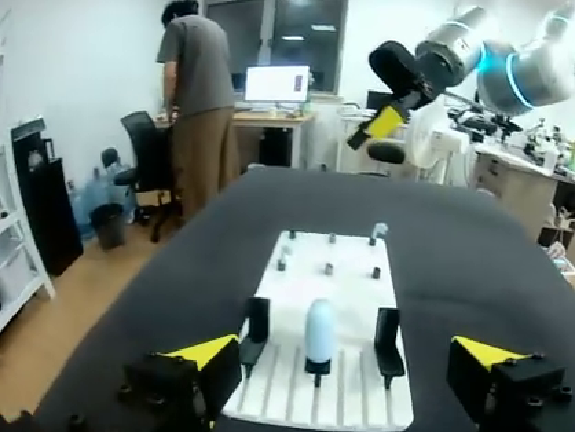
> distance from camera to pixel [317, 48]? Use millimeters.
Around 2514 mm.
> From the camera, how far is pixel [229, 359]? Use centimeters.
Pixel [229, 359] sits about 9.6 cm away.
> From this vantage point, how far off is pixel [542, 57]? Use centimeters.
24.1 cm, roughly.
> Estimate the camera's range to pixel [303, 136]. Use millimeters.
It's about 2305 mm away.
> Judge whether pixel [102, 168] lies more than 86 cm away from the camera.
Yep
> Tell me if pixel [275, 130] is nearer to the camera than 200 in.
Yep
